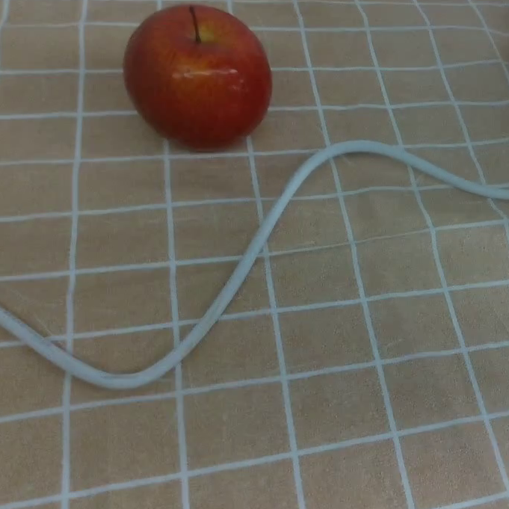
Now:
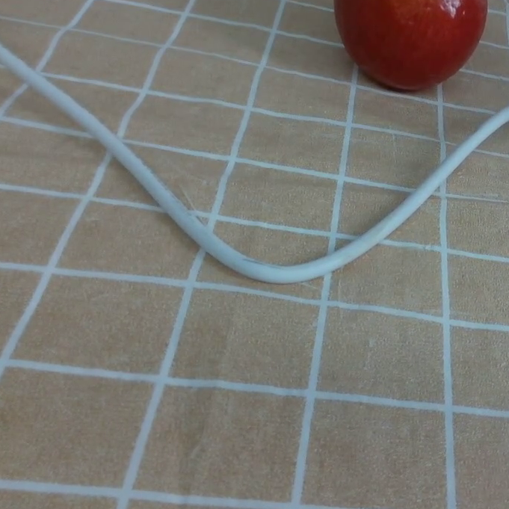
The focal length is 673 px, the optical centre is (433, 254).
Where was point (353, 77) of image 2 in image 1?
[164, 147]
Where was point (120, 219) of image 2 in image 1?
out of view
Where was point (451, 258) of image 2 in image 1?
[281, 316]
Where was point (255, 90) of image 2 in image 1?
[76, 191]
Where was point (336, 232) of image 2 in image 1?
[178, 320]
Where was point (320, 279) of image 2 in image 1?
[172, 371]
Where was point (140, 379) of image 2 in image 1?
[48, 501]
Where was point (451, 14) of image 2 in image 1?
[236, 92]
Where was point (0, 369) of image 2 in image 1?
out of view
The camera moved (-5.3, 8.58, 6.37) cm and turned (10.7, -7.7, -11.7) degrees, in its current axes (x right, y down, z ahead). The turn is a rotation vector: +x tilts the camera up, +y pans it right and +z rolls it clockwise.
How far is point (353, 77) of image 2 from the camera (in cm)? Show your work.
Match in image 1: (164, 147)
Lens distortion: small
Corrected for the turn = (164, 147) rotated by (-10.7, 7.7, 11.7) degrees = (280, 234)
Shift in y = 234 - 77 = 157 px
Pixels from centre = 234 - 254 = -20 px
Depth = (focal length * move down - pixels from centre * move ahead) / shift = (673 * 8.58 - (-20) * 6.37) / 157 = (5774.34 - (-127.4)) / 157 = 5901.74 / 157 = 37.6 cm
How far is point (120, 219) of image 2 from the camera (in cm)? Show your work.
Match in image 1: out of view, so can't triangulate
Estimated depth ≈ 26.5 cm
